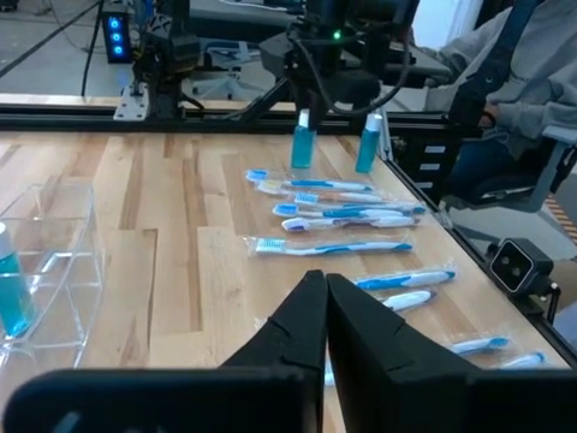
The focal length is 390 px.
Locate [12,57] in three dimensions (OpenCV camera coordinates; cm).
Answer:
(-258.3, -149.1, 362.4)

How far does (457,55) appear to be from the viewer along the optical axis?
1572 mm

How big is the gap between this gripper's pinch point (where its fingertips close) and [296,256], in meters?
0.333

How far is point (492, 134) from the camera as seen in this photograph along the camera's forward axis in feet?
4.580

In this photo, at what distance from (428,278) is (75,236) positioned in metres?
0.390

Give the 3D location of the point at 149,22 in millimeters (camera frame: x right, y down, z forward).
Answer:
(-210, -294, 588)

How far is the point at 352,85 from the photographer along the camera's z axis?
469 mm

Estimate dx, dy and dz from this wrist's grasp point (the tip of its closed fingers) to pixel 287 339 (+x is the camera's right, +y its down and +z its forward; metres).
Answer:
(-0.010, 0.001, -0.042)

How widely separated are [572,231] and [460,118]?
5.563 feet

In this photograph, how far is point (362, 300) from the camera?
0.086m

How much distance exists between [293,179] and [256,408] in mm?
551

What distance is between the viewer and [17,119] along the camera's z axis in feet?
2.030

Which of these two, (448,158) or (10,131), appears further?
(448,158)

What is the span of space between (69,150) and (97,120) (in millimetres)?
83

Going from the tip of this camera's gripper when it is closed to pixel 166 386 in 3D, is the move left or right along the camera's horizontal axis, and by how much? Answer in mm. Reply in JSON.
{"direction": "left", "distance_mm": 21}

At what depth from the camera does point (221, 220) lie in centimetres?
48.0

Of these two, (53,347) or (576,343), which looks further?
(576,343)

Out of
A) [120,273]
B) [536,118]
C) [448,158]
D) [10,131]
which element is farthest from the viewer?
[536,118]

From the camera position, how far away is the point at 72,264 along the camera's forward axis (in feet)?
1.279

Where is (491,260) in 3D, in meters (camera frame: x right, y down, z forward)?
(0.236, 0.051, 0.450)

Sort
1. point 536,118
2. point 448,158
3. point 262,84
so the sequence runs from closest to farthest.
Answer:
point 448,158
point 536,118
point 262,84

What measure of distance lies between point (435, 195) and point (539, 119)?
738mm

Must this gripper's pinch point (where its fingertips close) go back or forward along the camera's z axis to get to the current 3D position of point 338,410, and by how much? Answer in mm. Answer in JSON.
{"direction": "forward", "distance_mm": 184}

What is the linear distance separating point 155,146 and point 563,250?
6.673 ft

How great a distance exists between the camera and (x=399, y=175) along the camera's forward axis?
2.145 ft

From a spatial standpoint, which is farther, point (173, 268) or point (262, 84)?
point (262, 84)

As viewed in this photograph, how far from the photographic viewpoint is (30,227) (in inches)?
16.83
